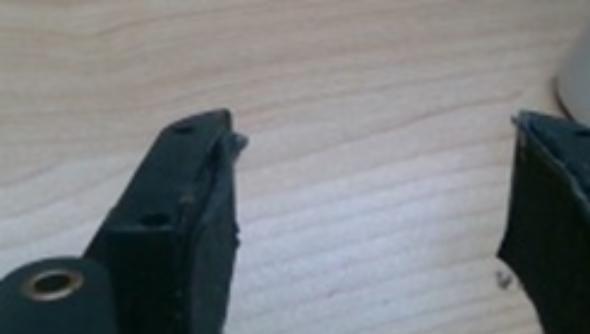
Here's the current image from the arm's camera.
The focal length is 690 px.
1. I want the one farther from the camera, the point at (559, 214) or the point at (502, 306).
the point at (502, 306)
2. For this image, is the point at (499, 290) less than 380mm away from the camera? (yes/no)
yes
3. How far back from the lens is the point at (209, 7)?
237mm
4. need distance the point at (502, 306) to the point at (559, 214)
115mm
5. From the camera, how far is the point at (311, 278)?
188mm
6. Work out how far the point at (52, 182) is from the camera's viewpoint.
190mm
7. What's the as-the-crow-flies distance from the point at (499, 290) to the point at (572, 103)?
77mm
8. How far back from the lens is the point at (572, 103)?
233mm
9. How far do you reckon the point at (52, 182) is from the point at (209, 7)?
84mm
